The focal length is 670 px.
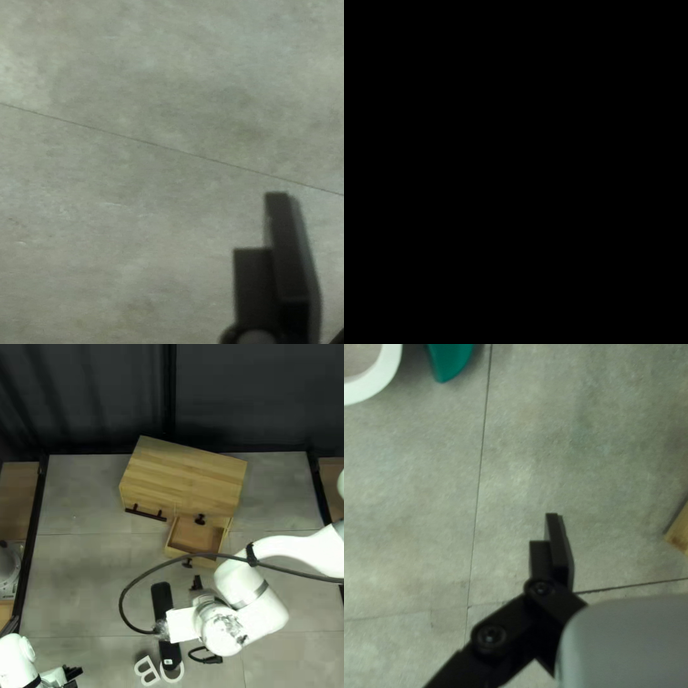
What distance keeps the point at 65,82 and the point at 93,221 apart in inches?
3.39

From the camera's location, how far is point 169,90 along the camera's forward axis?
301mm

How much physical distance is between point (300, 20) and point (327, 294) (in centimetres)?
19.3

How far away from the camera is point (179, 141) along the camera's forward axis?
320 millimetres

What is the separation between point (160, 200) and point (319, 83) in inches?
3.97

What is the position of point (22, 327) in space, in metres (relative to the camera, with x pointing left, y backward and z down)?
(0.089, -0.412, 0.095)

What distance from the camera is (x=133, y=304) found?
1.319ft

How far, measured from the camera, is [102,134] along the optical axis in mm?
315

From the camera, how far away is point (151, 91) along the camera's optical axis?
0.300m

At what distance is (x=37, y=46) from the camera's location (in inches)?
11.16

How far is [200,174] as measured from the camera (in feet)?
1.098

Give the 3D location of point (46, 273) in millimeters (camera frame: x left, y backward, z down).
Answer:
(69, -380, 57)

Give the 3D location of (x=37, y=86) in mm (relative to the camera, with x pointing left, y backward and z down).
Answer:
(57, -297, -36)

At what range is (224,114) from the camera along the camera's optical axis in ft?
1.019

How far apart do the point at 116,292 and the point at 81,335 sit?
0.152 ft

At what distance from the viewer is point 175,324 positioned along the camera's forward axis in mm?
419

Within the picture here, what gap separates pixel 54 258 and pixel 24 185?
0.180 ft
